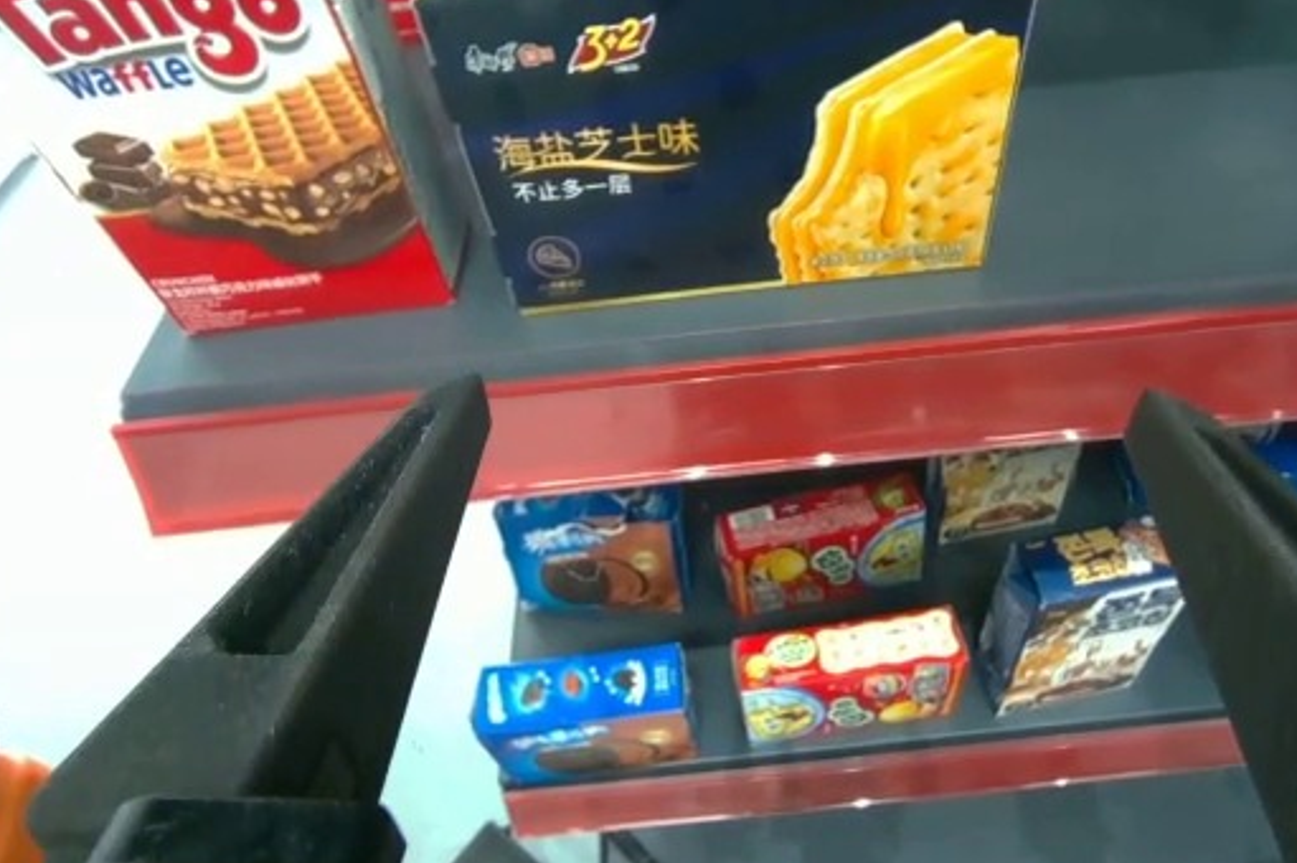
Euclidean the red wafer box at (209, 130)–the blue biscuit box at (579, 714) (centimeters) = 36.6
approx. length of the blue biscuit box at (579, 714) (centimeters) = 12.8
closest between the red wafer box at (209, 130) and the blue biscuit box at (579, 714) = red wafer box
